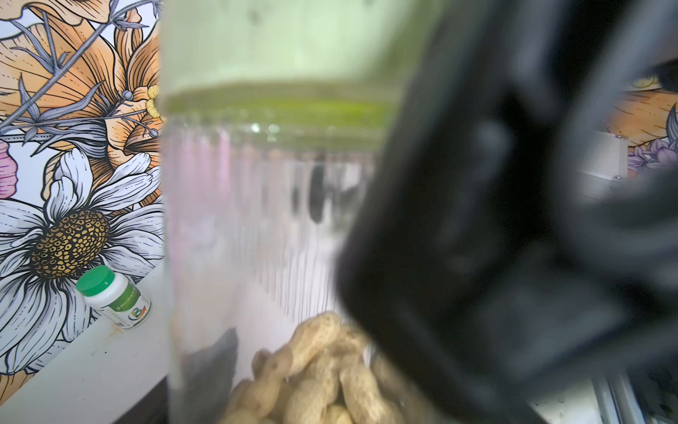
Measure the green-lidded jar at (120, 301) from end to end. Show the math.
Actual size ≈ 10.7 cm
Endpoints: (86, 272), (142, 320)
Size in the image = sqrt((142 - 86)^2 + (320 - 272)^2) = 74 px
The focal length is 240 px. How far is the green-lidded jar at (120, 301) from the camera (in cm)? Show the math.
Distance from the camera = focal length * actual size / size in the image = 240 * 10.7 / 74 = 34.7 cm
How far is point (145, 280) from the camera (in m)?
0.46
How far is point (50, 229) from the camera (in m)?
0.34
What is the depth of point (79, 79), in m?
0.34
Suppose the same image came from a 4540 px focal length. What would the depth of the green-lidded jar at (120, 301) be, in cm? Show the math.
Distance from the camera = focal length * actual size / size in the image = 4540 * 10.7 / 74 = 656.5 cm
